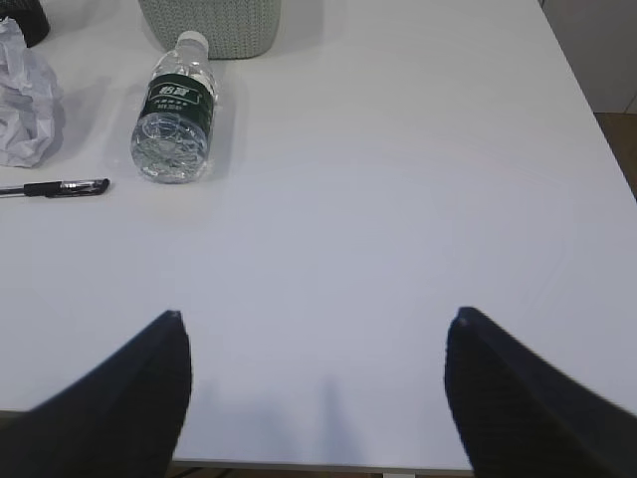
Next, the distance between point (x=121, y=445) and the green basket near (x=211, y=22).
It's about 48.9cm.
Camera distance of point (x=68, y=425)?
7.2cm.
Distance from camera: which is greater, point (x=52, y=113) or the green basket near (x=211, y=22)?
The green basket near (x=211, y=22).
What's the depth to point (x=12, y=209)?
The depth is 41.2cm.
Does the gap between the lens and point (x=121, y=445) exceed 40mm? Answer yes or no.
yes
